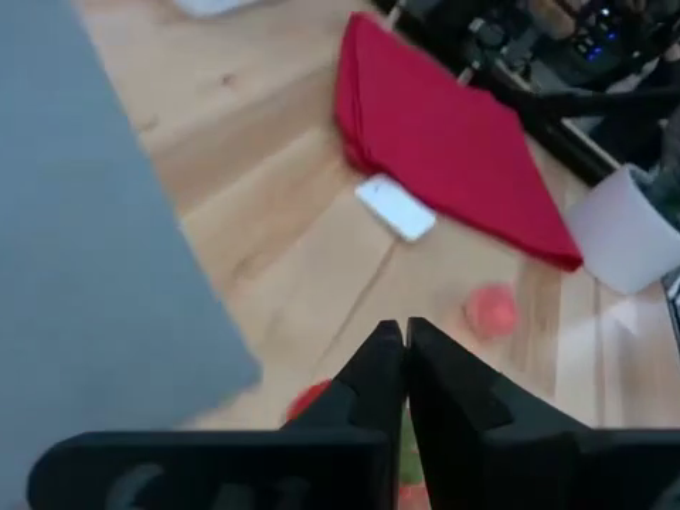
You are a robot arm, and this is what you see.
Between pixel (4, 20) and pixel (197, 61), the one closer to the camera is pixel (4, 20).
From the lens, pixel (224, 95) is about 284 mm away.
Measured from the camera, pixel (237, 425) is 166 mm away.
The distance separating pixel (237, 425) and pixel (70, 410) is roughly 53 mm.
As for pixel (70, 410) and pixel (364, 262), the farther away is pixel (364, 262).
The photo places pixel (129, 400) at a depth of 153 mm.
